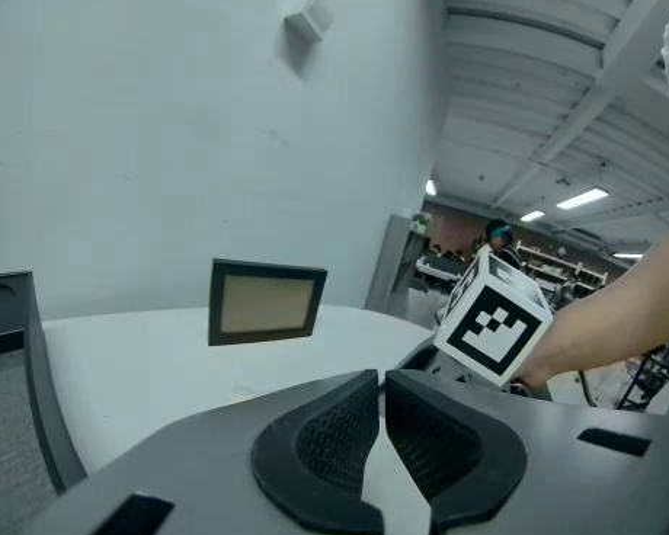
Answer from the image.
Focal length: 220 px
Which one is more distant from the lens: the spot at <547, 255> or the spot at <416, 294>? Reply in plain English.
Answer:
Between the spot at <547, 255> and the spot at <416, 294>, the greater distance from the camera belongs to the spot at <547, 255>.
Which one is more distant from the lens: the spot at <378, 106> or the spot at <418, 221>? Reply in plain English.
Answer:
Between the spot at <378, 106> and the spot at <418, 221>, the greater distance from the camera belongs to the spot at <418, 221>.
Which one is more distant from the lens: the spot at <285, 162> or the spot at <383, 211>? Reply in plain English.
Answer:
Between the spot at <285, 162> and the spot at <383, 211>, the greater distance from the camera belongs to the spot at <383, 211>.
